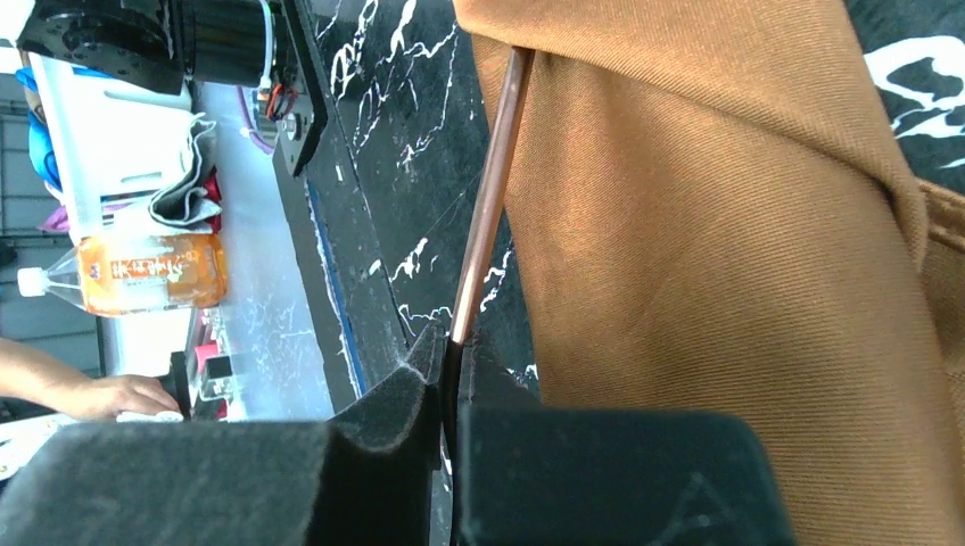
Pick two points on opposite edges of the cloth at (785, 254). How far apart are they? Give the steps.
Actual span: about 9.4 cm
Opposite edges: (529, 312), (928, 222)
Span in the image = sqrt((928 - 529)^2 + (312 - 222)^2) = 409 px
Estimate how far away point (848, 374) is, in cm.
8.3
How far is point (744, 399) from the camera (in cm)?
9.6
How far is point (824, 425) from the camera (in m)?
0.085
